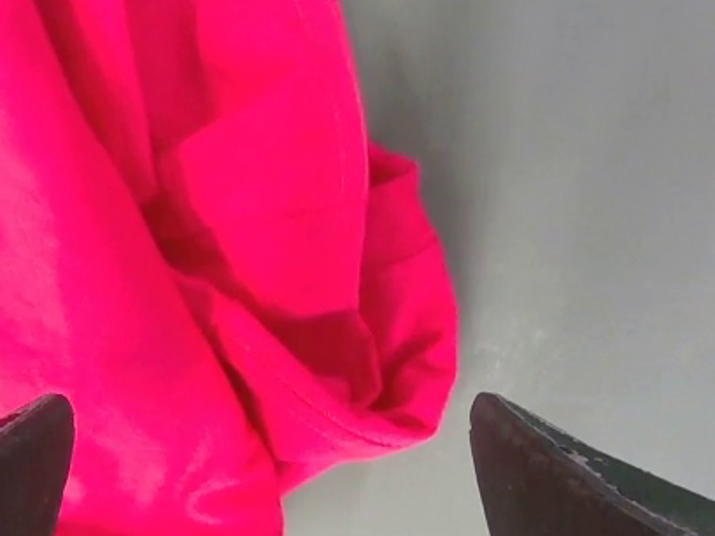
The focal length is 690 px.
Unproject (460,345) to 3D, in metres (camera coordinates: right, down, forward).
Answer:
(0.029, 0.023, 0.201)

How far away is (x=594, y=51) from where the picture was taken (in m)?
0.182

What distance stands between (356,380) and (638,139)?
3.79 inches

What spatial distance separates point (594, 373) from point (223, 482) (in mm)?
110

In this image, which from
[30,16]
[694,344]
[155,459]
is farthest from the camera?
[694,344]

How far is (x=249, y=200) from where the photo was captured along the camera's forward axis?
0.573 feet

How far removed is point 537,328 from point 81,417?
0.127 metres

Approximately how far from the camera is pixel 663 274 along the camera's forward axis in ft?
0.644

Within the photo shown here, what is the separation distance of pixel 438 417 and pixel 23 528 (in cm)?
11.1

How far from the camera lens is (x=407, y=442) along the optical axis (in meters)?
0.182

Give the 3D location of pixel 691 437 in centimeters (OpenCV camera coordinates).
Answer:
(9.8, 5.0, 20.9)

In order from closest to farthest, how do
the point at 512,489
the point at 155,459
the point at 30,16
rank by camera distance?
1. the point at 512,489
2. the point at 30,16
3. the point at 155,459

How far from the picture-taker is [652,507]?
8.8cm

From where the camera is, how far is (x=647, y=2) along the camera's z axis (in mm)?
179

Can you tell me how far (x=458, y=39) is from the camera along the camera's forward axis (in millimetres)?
181

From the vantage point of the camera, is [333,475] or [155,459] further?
[333,475]

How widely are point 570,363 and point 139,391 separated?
0.121 meters

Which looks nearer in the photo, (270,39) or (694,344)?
(270,39)

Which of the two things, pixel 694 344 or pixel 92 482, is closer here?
pixel 92 482

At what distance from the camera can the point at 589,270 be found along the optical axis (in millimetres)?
196

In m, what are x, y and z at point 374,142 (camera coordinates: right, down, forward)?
(0.004, -0.033, 0.187)

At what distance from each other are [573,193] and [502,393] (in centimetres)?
6.0

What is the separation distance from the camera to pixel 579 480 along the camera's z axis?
9.9 centimetres
